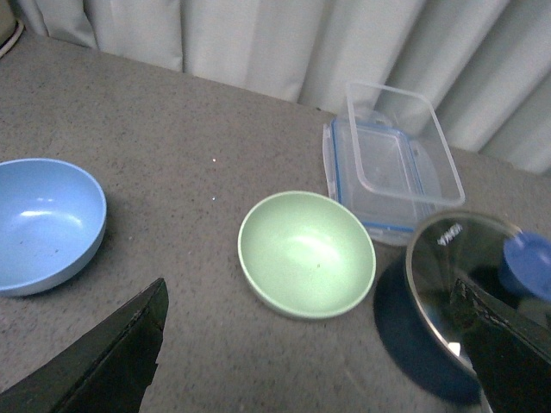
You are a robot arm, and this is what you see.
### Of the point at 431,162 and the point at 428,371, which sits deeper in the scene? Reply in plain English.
Comparing the point at 431,162 with the point at 428,371, the object at greater depth is the point at 431,162.

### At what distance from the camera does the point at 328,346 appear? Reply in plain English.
Looking through the camera, the point at 328,346 is about 324 mm away.

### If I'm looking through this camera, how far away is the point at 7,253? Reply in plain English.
From the lens, the point at 7,253 is about 308 mm away.

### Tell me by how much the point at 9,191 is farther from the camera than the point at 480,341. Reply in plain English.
The depth of the point at 9,191 exceeds that of the point at 480,341 by 230 mm.

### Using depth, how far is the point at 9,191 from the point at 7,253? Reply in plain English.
The point at 9,191 and the point at 7,253 sit about 57 mm from each other.

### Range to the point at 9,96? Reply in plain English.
Relative to the camera, the point at 9,96 sits at a depth of 445 mm.

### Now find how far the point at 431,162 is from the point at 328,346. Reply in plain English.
From the point at 328,346 to the point at 431,162 it is 288 mm.

